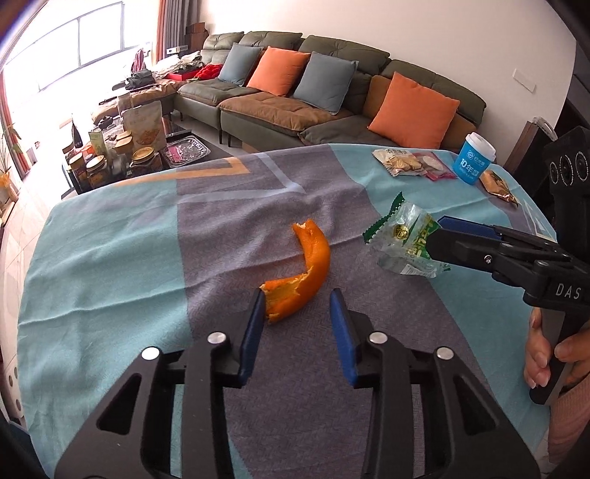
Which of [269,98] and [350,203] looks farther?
[269,98]

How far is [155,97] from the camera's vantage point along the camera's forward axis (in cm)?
140.6

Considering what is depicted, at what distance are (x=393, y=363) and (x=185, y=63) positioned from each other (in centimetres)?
288.6

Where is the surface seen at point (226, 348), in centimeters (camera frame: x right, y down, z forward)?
(-2.5, 4.0, 7.2)

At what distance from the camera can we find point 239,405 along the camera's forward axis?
3.22 inches

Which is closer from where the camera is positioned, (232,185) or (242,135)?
(232,185)

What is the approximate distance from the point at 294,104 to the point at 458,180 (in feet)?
4.093

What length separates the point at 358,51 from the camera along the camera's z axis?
3.562ft

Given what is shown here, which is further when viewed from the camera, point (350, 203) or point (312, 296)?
point (350, 203)

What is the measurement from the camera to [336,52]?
1.168 metres

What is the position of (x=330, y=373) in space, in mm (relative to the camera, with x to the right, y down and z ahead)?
(16, 68, 99)

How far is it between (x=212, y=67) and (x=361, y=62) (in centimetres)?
142.9

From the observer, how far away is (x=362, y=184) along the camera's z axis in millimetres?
202

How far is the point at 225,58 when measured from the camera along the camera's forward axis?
1620mm

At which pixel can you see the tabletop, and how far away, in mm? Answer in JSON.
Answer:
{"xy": [111, 265], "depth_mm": 110}

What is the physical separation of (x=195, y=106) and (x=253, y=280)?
1.851 metres

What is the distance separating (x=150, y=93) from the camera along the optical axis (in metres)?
1.338

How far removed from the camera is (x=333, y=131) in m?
1.054
